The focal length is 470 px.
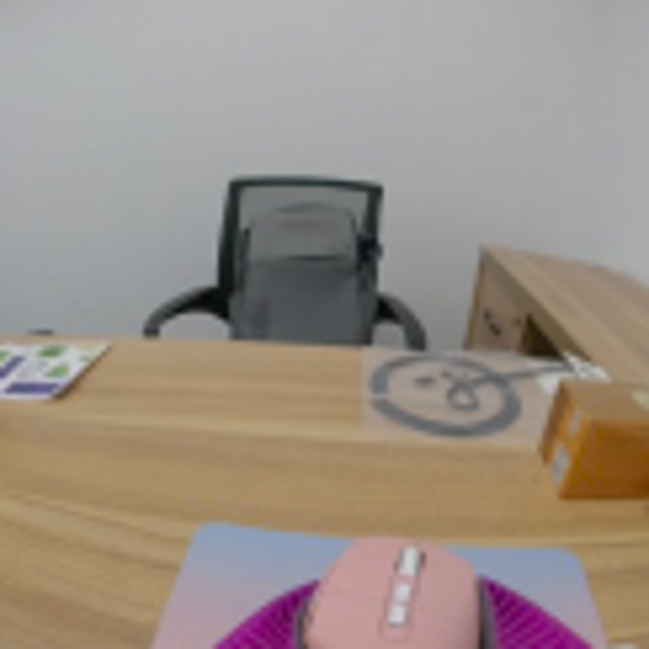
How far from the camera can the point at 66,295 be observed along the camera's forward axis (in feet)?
5.886

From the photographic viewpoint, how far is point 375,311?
110.8 cm

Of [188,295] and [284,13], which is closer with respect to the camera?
[188,295]

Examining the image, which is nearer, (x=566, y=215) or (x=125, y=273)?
(x=566, y=215)

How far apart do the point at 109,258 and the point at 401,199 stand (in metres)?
1.150

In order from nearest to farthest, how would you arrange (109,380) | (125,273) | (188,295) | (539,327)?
(109,380) → (539,327) → (188,295) → (125,273)

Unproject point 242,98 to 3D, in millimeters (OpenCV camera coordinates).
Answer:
(-312, -810, 1495)

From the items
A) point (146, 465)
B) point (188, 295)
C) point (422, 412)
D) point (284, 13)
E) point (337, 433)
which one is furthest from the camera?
point (284, 13)

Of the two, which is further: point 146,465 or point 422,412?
point 422,412

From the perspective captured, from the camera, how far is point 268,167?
1.582 meters

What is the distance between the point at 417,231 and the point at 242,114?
76.1 centimetres

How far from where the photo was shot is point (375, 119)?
1497mm

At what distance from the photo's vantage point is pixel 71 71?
144.3 centimetres

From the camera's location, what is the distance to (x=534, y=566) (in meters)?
0.251

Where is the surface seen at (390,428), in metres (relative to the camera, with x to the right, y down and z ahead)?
(0.059, 0.092, 0.408)

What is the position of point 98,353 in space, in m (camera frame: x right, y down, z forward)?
(-0.285, 0.025, 0.535)

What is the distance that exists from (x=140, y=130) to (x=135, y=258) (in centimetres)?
50.3

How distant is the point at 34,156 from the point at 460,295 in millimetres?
1868

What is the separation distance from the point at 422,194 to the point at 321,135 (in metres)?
0.409

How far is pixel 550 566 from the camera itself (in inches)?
9.86

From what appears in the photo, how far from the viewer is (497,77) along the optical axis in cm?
139.1

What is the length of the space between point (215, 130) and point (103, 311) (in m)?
0.856

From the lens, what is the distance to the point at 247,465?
13.95 inches
